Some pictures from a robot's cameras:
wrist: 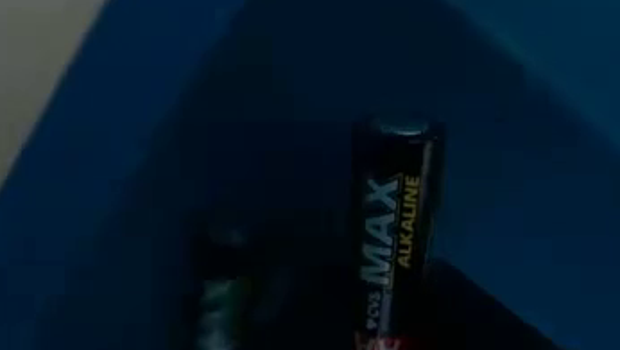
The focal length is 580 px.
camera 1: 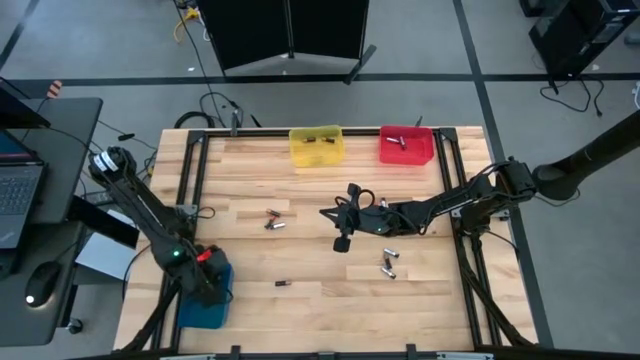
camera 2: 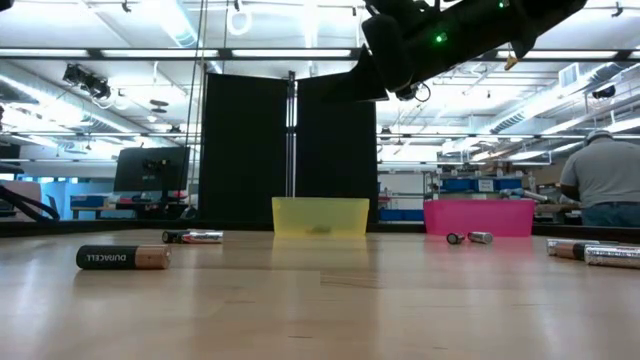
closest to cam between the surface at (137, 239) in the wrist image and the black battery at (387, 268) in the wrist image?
The black battery at (387, 268) in the wrist image
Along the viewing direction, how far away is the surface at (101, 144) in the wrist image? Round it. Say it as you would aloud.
Ten centimetres
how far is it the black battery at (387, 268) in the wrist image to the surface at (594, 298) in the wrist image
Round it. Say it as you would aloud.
Eight centimetres
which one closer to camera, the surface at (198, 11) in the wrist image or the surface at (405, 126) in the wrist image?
The surface at (405, 126) in the wrist image
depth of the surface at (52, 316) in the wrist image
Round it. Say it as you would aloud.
Eleven centimetres
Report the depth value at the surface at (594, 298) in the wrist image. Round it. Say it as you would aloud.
Fourteen centimetres
